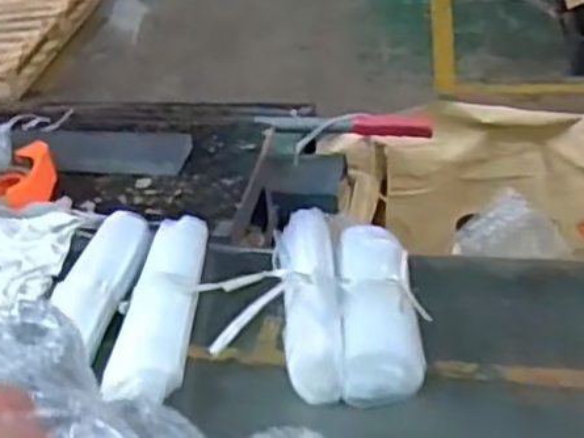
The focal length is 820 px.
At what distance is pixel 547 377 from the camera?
31.71 inches

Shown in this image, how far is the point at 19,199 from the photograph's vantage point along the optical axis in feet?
3.560

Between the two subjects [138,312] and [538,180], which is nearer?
[138,312]

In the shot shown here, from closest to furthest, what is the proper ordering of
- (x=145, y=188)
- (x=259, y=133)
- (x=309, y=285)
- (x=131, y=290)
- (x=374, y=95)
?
(x=309, y=285) → (x=131, y=290) → (x=145, y=188) → (x=259, y=133) → (x=374, y=95)

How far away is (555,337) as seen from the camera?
0.855 metres

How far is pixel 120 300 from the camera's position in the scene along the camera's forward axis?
0.893 metres

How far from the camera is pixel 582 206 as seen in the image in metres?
1.375

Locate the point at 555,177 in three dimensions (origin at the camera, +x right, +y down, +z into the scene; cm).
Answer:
(44.4, -7.0, 139.0)

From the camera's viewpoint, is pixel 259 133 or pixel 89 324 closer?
pixel 89 324

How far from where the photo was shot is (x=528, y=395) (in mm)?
771

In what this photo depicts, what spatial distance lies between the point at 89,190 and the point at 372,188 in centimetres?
46.6

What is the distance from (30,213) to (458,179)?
0.729m

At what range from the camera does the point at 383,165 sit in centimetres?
138.9

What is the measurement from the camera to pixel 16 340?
61.3 cm

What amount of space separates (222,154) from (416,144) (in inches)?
13.77

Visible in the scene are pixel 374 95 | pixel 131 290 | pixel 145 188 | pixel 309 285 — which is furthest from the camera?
pixel 374 95

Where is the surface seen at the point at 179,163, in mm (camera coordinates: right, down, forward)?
(-167, -82, 1205)

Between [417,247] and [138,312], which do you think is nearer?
[138,312]

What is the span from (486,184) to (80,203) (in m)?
0.709

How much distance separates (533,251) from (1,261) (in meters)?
0.835

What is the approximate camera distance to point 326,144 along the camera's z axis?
1.422 meters

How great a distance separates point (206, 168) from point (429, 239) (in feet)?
1.453

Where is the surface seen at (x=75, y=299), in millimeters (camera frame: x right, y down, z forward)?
(-224, 84, 843)
